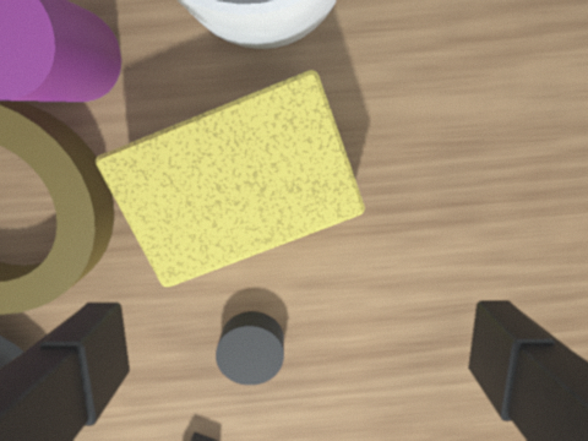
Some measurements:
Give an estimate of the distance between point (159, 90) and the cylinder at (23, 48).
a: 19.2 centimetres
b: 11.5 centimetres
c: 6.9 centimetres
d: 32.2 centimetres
c
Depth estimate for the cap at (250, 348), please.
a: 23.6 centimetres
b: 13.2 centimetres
a
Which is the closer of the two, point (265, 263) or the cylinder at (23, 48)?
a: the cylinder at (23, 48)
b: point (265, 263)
a
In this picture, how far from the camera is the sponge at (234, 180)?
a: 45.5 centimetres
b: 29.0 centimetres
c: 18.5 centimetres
c
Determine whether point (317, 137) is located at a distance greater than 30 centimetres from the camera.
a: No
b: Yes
a
